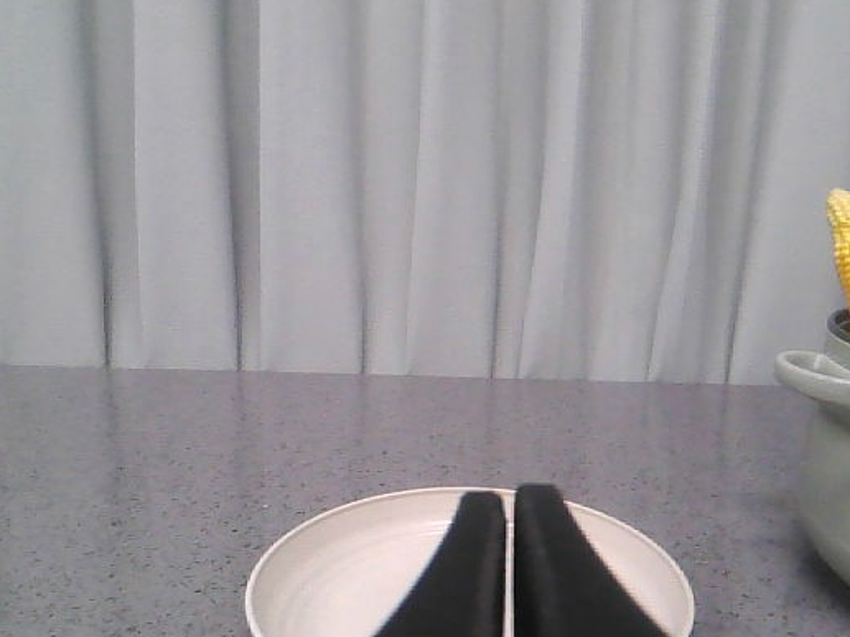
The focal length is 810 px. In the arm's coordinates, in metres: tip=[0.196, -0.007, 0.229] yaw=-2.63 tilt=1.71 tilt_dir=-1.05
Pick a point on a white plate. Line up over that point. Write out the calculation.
White plate: pixel (378, 552)
Going straight down, the gripper lands: below the image
Error right in the image ≈ -0.055 m
Error up in the image ≈ 0.274 m
Image right, in the arm's axes = (cos(yaw), sin(yaw)) = (cos(-2.63), sin(-2.63)) = (-0.872, -0.490)
Image up, in the arm's axes = (-sin(yaw), cos(yaw)) = (0.490, -0.872)
Move = error right · image right + error up · image up = -0.055 · (-0.872, -0.490) + 0.274 · (0.490, -0.872) = (0.182, -0.212) m
New position = tip + move = (0.196, -0.007) + (0.182, -0.212) = (0.378, -0.219) m
Distance to move = √(0.182² + (-0.212)²) = 0.279 m
Lined up already (within 0.02 m)? 0.279 ≥ 0.02, so no
